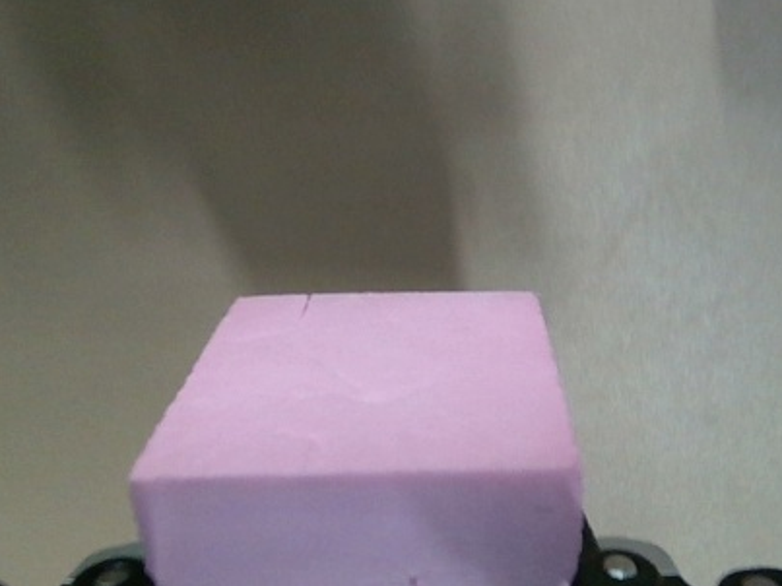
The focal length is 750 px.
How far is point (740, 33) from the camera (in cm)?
21.7
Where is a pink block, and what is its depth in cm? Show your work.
Location: (358, 489)
Edges: (132, 486), (581, 486)
Apparent size = 581 - 132 = 449 px
Actual size ≈ 6.3 cm
Depth = focal length * actual size / apparent size = 750 * 6.3 / 449 = 10.5 cm
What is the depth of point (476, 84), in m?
0.226
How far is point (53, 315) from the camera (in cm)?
25.1
